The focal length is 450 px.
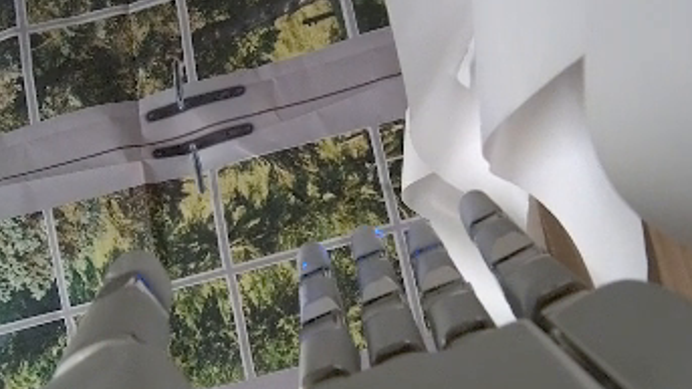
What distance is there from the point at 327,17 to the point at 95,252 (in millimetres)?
376

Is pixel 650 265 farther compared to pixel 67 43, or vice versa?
pixel 67 43

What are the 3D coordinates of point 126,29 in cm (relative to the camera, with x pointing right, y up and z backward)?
(-27.6, 18.8, -57.8)

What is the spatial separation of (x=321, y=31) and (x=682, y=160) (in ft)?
1.69

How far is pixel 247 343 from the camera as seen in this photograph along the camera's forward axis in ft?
1.64

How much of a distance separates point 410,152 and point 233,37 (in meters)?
0.26

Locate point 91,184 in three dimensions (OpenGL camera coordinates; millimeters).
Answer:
(-302, 9, -529)

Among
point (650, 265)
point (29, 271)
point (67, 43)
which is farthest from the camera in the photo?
point (67, 43)

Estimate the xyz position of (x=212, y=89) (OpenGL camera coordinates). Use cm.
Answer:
(-16.2, 11.4, -55.2)

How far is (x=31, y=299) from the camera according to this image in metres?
0.51

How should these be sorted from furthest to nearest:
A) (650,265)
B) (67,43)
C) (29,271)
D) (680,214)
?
1. (67,43)
2. (29,271)
3. (650,265)
4. (680,214)

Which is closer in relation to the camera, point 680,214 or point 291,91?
point 680,214

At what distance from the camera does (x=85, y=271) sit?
0.51 meters

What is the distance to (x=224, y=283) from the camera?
20.05 inches

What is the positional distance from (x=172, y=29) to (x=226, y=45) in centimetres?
7.4

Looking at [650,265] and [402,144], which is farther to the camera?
[402,144]

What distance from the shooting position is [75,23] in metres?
0.58

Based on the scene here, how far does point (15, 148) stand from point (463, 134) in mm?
521

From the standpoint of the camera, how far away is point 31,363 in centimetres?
50.2

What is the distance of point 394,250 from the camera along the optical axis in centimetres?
51.3

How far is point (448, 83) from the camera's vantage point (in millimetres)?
350

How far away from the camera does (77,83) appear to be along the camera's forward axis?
557mm

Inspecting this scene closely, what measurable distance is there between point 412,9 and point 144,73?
0.41 m
